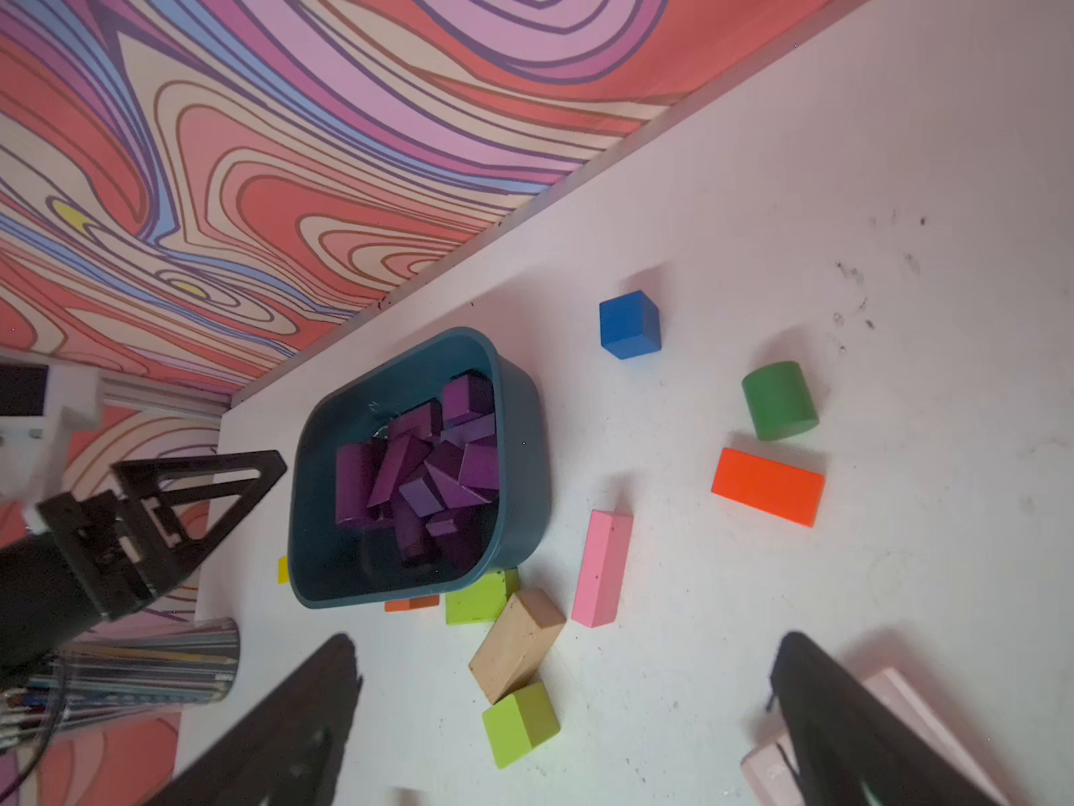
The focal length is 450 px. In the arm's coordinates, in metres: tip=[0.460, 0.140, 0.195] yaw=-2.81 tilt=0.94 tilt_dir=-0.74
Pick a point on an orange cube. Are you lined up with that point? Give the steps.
Orange cube: at (776, 488)
Spot straight below the gripper: (756, 605)
Error right in the picture ≈ 0.020 m
Error up in the picture ≈ 0.055 m
Picture right, in the arm's axes = (cos(yaw), sin(yaw)) = (cos(-2.81), sin(-2.81)) = (-0.946, -0.326)
Picture up, in the arm's axes = (-sin(yaw), cos(yaw)) = (0.326, -0.946)
Move = error right × picture right + error up × picture up = 0.020 × (-0.946, -0.326) + 0.055 × (0.326, -0.946) = (-0.001, -0.059) m
Goal = tip + move = (0.460, 0.140) + (-0.001, -0.059) = (0.459, 0.081) m
Length of the move = √((-0.001)² + (-0.059)²) = 0.059 m
Lined up (within 0.02 m)? 0.059 ≥ 0.02, so no
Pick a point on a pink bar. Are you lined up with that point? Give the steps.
Pink bar: at (611, 527)
Spot straight below the gripper: (756, 605)
Error right in the picture ≈ -0.070 m
Error up in the picture ≈ 0.038 m
Picture right, in the arm's axes = (cos(yaw), sin(yaw)) = (cos(-2.81), sin(-2.81)) = (-0.946, -0.326)
Picture up, in the arm's axes = (-sin(yaw), cos(yaw)) = (0.326, -0.946)
Move = error right × picture right + error up × picture up = -0.070 × (-0.946, -0.326) + 0.038 × (0.326, -0.946) = (0.079, -0.013) m
Goal = tip + move = (0.460, 0.140) + (0.079, -0.013) = (0.539, 0.127) m
Length of the move = √(0.079² + (-0.013)²) = 0.080 m
Lined up (within 0.02 m)? 0.080 ≥ 0.02, so no
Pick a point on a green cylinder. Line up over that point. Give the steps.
Green cylinder: at (776, 393)
Spot straight below the gripper: (756, 605)
Error right in the picture ≈ 0.028 m
Error up in the picture ≈ 0.096 m
Picture right, in the arm's axes = (cos(yaw), sin(yaw)) = (cos(-2.81), sin(-2.81)) = (-0.946, -0.326)
Picture up, in the arm's axes = (-sin(yaw), cos(yaw)) = (0.326, -0.946)
Move = error right × picture right + error up × picture up = 0.028 × (-0.946, -0.326) + 0.096 × (0.326, -0.946) = (0.005, -0.100) m
Goal = tip + move = (0.460, 0.140) + (0.005, -0.100) = (0.465, 0.040) m
Length of the move = √(0.005² + (-0.100)²) = 0.100 m
Already lined up (within 0.02 m)? 0.100 ≥ 0.02, so no
